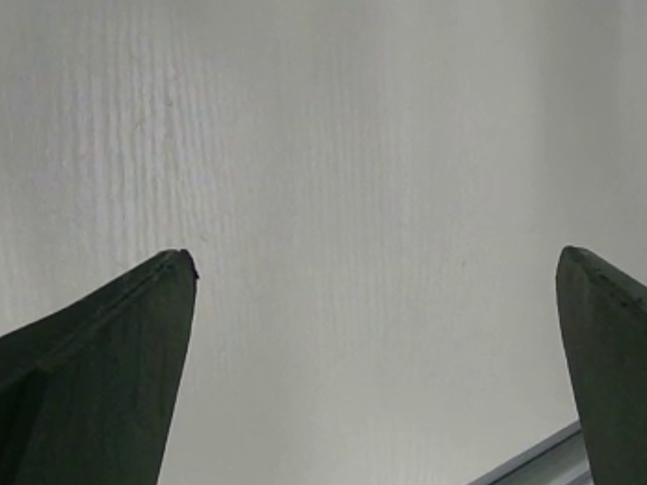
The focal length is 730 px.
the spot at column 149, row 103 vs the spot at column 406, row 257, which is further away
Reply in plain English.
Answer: My answer is the spot at column 406, row 257.
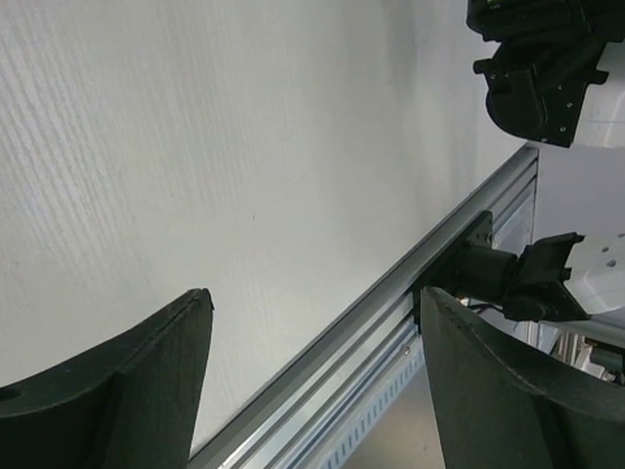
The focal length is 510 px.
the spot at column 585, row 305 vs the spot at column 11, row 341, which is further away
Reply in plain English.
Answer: My answer is the spot at column 585, row 305.
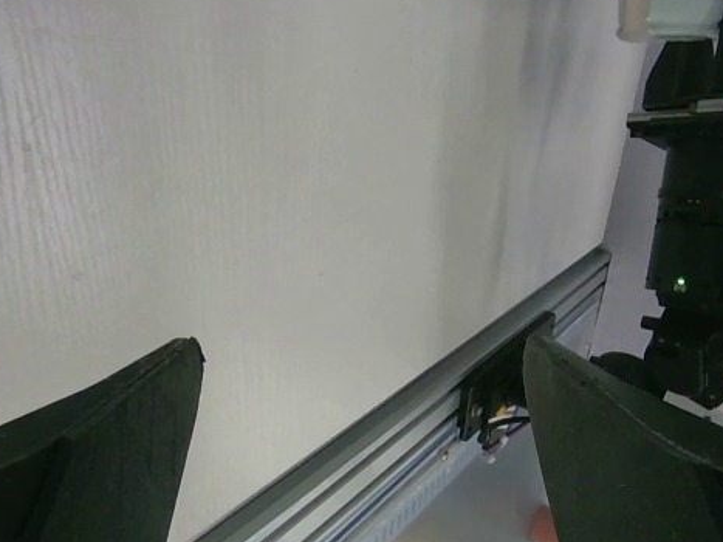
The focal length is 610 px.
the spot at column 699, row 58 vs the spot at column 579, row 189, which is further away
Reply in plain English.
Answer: My answer is the spot at column 579, row 189.
